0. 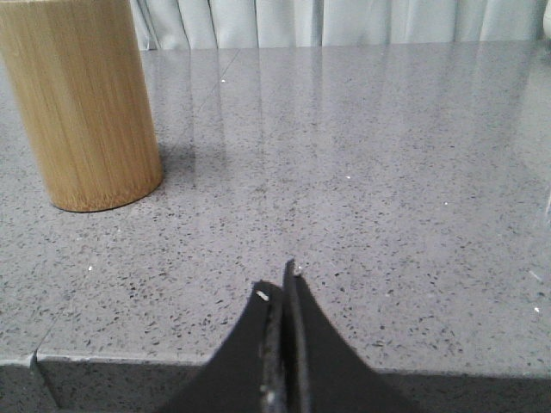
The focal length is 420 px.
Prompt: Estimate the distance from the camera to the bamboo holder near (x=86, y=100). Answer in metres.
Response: 0.25 meters

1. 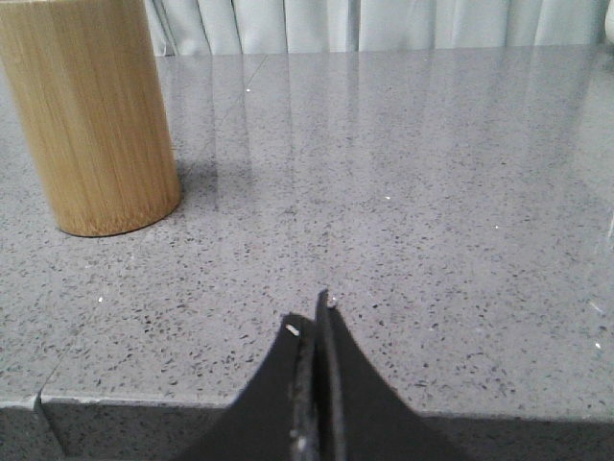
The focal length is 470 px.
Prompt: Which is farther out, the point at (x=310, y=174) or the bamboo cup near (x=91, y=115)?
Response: The point at (x=310, y=174)

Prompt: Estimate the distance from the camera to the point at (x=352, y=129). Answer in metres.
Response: 0.43 meters

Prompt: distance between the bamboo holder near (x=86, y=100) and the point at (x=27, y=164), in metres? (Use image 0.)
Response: 0.15 meters

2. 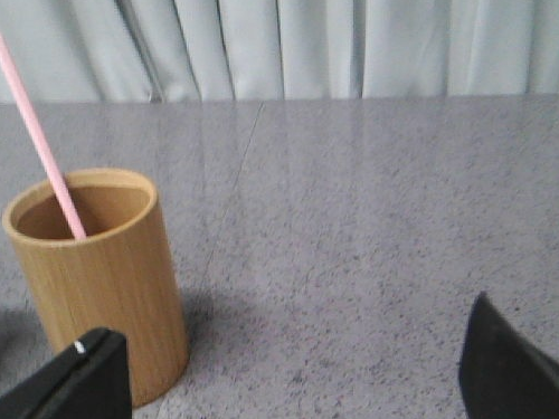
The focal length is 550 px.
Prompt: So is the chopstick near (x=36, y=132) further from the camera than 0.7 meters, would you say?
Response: No

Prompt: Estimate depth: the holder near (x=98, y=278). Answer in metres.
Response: 0.29 meters

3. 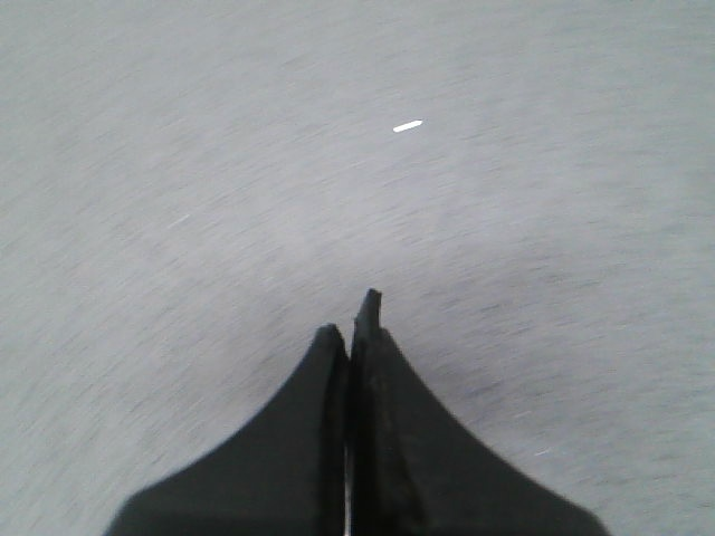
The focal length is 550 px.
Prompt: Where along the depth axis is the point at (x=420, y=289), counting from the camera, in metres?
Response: 0.37 meters

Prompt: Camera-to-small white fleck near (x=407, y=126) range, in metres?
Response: 0.42 meters

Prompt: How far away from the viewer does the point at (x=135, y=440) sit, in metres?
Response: 0.35 meters

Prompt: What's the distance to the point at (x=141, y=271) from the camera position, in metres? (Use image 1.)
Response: 0.25 meters

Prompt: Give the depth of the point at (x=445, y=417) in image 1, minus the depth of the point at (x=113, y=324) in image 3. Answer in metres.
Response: -0.21 meters

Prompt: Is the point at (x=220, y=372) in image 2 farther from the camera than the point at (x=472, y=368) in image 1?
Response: Yes

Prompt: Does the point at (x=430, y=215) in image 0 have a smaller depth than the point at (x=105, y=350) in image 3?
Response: Yes

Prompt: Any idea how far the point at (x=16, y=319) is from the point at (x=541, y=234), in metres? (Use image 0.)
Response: 0.28 meters

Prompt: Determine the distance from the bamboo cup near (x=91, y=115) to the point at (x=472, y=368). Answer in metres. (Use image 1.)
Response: 0.22 meters

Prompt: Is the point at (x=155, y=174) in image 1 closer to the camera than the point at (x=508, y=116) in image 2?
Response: Yes

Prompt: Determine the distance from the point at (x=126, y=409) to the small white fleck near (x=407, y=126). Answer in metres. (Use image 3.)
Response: 0.28 meters

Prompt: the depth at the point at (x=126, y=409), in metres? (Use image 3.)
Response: 0.36 meters

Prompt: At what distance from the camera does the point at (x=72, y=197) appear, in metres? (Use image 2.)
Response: 0.34 meters

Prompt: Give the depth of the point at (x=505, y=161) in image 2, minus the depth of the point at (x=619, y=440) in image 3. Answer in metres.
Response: 0.26 meters

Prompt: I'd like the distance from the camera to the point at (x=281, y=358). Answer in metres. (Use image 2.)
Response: 0.37 meters

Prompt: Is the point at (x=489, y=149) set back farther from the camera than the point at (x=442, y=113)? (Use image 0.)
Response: No

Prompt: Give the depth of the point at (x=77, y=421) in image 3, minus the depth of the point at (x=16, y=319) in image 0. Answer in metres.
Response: 0.15 meters

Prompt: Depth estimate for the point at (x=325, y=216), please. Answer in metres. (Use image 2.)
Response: 0.52 meters

